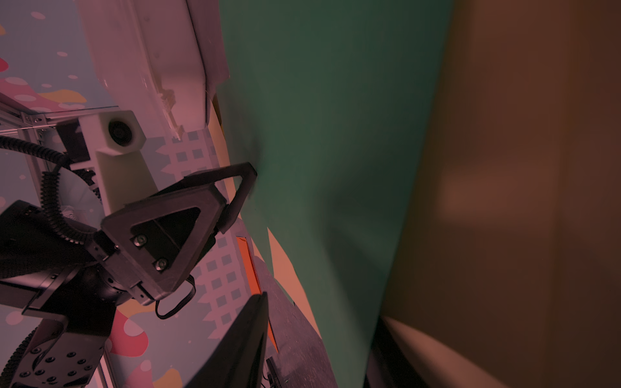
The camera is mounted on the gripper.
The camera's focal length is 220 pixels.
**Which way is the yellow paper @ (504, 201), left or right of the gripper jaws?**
Right

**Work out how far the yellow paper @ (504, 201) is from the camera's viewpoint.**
~4.2 cm

